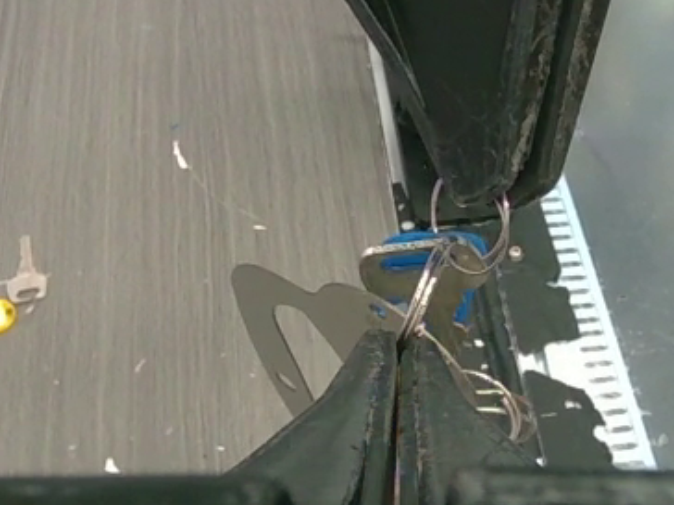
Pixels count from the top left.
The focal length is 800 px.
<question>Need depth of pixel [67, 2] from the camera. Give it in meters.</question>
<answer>Around 0.694 meters.</answer>
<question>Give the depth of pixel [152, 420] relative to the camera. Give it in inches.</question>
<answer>Around 19.3 inches.</answer>
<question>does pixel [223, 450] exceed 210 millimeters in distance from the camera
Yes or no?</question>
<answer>Yes.</answer>
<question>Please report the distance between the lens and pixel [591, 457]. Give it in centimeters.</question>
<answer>Around 46.7 centimeters.</answer>
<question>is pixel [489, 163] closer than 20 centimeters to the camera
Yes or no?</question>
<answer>Yes.</answer>
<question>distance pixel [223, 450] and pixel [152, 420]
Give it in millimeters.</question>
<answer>Around 47 millimeters.</answer>
